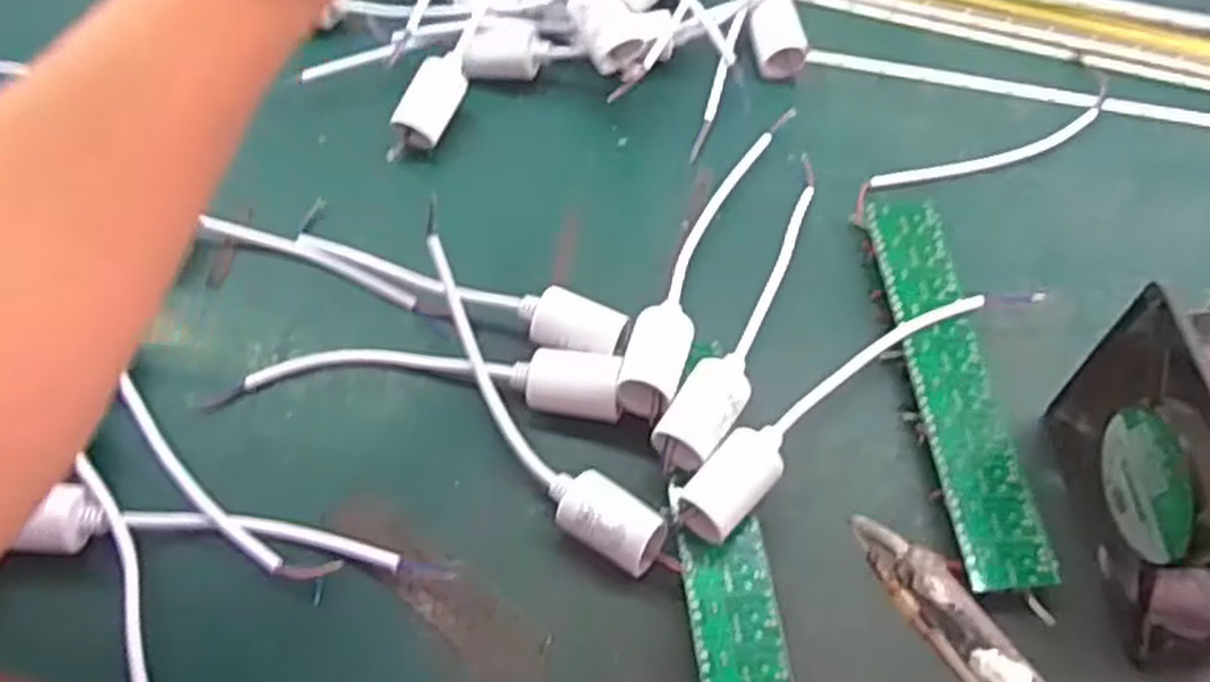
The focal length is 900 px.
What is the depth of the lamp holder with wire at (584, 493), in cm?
41.8
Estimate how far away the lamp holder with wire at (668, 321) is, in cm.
46.7
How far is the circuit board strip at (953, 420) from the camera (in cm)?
43.8
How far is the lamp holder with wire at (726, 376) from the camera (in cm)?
44.7
